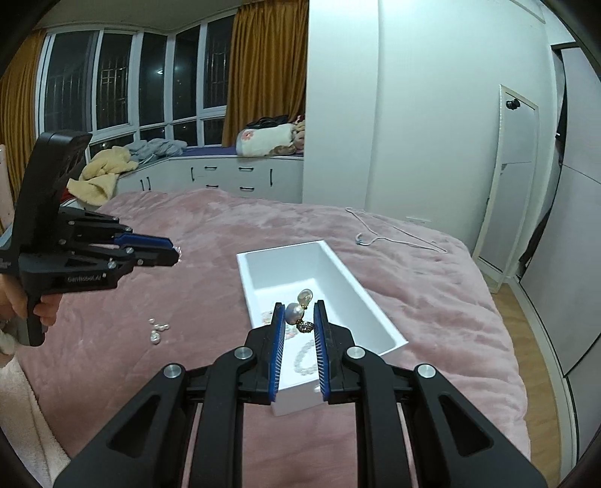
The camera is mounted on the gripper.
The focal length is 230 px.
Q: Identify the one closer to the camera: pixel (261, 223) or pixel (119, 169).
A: Pixel (261, 223).
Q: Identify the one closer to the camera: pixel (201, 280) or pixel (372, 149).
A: Pixel (201, 280).
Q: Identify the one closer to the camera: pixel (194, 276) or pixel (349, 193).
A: Pixel (194, 276).
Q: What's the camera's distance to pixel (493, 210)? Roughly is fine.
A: 108 centimeters.
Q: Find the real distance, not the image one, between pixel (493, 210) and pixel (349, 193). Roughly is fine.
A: 99 centimeters.
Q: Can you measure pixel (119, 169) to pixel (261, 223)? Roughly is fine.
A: 154 centimeters.
